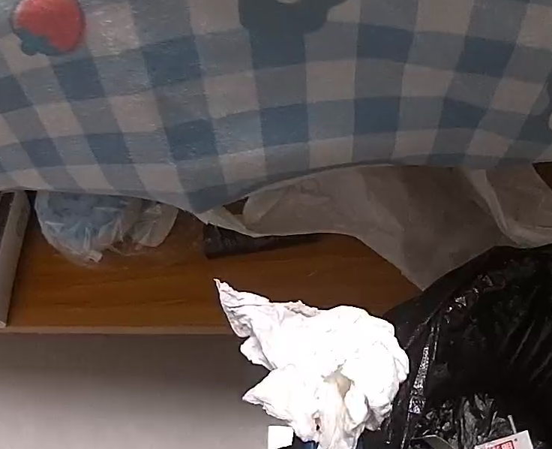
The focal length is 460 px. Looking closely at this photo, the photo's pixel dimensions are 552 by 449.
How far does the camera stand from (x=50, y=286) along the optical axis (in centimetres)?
38.0

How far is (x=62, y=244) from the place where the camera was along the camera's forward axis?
0.350m

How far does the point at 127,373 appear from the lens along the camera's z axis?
1.621 ft

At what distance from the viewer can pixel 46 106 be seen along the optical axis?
0.437 feet

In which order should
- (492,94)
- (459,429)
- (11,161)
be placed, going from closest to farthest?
(492,94) → (11,161) → (459,429)

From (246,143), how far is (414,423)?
153 millimetres

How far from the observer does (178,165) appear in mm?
154

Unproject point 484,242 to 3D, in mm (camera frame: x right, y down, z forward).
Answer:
(139, 9, 287)

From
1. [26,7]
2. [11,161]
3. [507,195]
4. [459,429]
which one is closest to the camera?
[26,7]

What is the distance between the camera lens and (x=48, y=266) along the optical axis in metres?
0.388

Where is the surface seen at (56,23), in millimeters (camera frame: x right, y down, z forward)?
(-60, -57, 108)

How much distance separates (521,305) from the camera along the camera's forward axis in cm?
27.2

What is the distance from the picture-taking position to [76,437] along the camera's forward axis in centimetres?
46.0

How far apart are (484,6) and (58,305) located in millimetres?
385

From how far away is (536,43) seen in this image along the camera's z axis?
110 millimetres

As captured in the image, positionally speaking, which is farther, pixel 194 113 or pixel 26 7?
pixel 194 113

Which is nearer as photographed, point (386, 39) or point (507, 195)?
point (386, 39)

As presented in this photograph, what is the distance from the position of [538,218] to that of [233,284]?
23.1cm

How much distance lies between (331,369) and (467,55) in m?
0.095

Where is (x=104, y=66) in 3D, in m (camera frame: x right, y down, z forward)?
(-0.049, -0.046, 0.121)

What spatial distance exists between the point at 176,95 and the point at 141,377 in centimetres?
43.2

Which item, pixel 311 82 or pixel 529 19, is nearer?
pixel 529 19

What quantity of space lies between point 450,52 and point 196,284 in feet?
0.948
